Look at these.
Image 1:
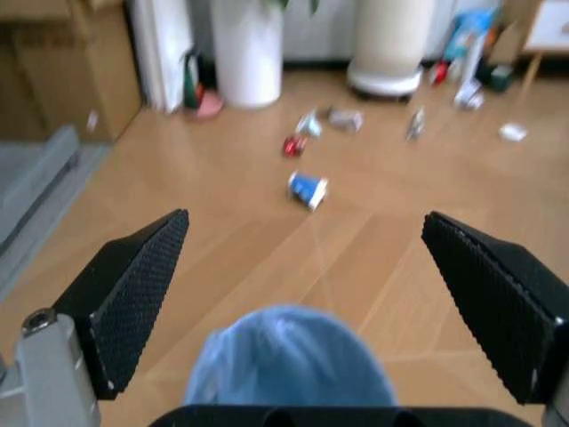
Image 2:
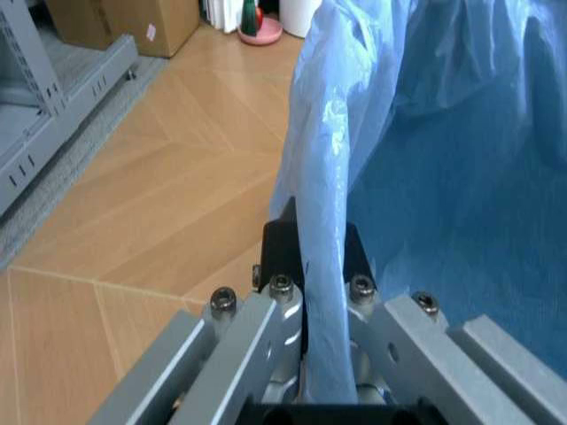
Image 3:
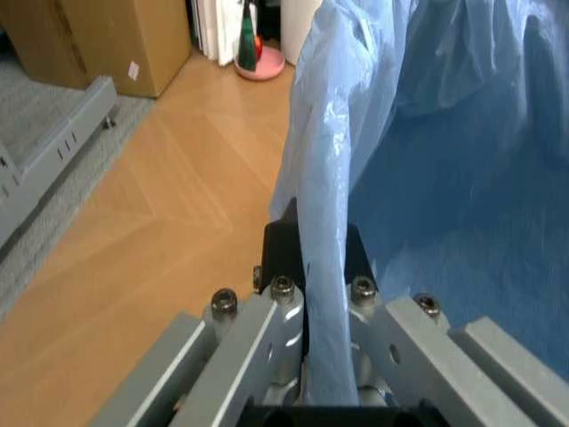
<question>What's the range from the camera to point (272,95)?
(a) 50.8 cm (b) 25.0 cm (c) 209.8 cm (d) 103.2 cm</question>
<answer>(d)</answer>
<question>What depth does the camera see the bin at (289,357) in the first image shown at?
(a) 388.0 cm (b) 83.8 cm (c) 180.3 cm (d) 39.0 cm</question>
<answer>(d)</answer>
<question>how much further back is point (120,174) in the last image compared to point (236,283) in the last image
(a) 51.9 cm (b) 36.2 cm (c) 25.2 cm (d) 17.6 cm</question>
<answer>(d)</answer>
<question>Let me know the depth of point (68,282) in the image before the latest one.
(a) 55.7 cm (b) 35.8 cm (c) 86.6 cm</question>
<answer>(a)</answer>
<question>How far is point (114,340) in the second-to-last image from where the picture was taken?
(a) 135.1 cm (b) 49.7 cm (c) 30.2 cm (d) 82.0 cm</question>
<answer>(b)</answer>
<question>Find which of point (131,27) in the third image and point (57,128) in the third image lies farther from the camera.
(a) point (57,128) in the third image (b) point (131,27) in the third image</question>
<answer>(b)</answer>
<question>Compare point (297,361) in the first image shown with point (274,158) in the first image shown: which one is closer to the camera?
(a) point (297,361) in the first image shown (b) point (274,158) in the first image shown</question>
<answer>(a)</answer>
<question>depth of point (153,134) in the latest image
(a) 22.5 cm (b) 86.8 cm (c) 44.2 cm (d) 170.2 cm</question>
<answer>(b)</answer>
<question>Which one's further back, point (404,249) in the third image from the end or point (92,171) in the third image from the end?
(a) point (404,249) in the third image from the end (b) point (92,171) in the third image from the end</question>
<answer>(b)</answer>
